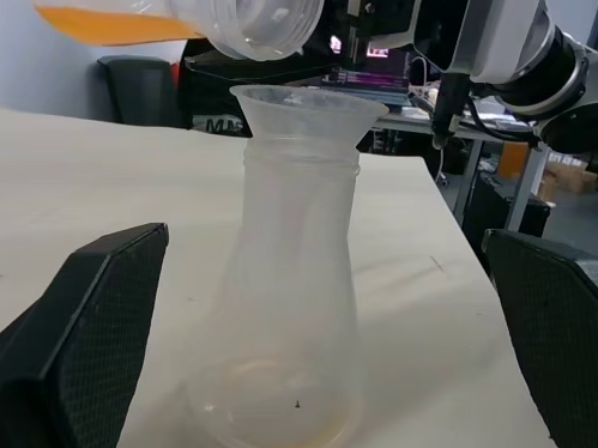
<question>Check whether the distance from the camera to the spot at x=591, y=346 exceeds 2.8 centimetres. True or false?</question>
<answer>True.</answer>
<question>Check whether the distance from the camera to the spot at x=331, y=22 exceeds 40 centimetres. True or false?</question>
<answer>False.</answer>
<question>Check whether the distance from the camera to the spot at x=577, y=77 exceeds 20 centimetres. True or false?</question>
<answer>True.</answer>
